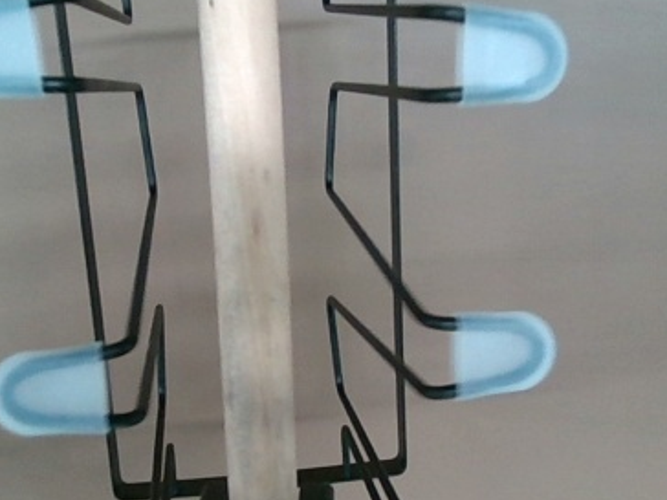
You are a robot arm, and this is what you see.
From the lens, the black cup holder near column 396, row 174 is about 41 centimeters away.
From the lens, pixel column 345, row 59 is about 39 centimeters away.
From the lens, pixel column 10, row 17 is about 13 centimeters away.
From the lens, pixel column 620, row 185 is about 41 centimeters away.
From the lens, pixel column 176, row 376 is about 44 centimeters away.
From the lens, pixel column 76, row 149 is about 40 centimeters away.
